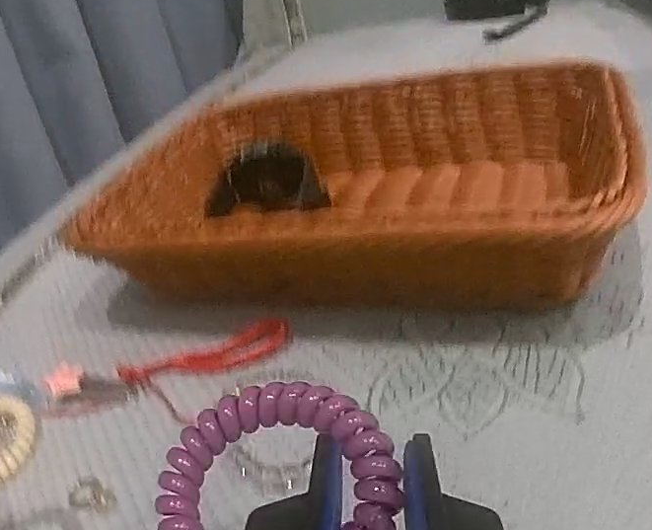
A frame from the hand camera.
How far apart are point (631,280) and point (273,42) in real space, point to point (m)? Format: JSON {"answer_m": 1.061}
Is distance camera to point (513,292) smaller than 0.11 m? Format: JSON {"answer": false}
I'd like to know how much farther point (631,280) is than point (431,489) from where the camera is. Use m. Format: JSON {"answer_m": 0.163}
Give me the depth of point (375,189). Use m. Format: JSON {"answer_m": 0.369}
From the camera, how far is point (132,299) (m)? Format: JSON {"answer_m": 0.364}
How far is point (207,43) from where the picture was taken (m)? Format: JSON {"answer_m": 1.166}
